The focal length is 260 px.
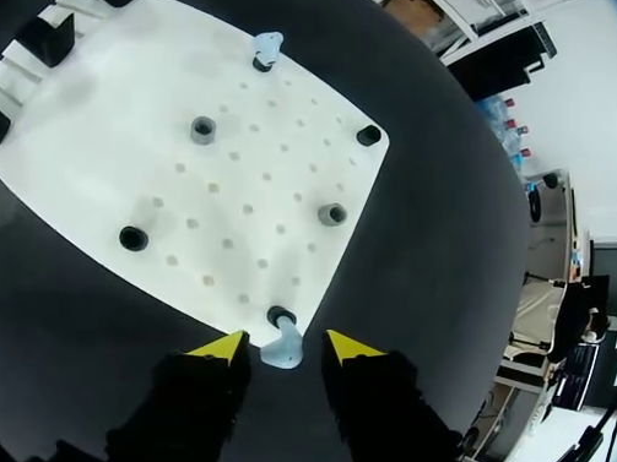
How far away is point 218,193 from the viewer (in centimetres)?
11.9

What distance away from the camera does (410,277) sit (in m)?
0.183

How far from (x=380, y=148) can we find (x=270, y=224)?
95mm

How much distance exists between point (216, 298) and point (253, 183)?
60mm

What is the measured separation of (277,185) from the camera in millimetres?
133

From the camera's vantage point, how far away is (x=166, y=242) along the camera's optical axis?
0.351 feet

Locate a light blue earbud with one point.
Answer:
[283,351]

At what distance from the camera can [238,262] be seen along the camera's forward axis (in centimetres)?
12.2

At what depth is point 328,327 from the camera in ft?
0.491

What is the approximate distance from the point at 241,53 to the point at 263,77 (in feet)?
0.075

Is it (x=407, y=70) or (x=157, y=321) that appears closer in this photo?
(x=157, y=321)

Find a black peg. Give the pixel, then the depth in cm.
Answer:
(279, 318), 11.8 cm

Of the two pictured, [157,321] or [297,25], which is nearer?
[157,321]

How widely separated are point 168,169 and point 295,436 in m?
0.182

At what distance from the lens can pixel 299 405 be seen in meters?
0.139

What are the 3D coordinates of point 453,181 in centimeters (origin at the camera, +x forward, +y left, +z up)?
(21.8, -13.8, 4.8)

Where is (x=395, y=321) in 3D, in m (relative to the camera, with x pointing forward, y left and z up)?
(0.175, -0.065, -0.066)

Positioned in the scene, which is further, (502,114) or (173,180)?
(502,114)

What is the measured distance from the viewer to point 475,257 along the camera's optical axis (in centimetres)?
23.3
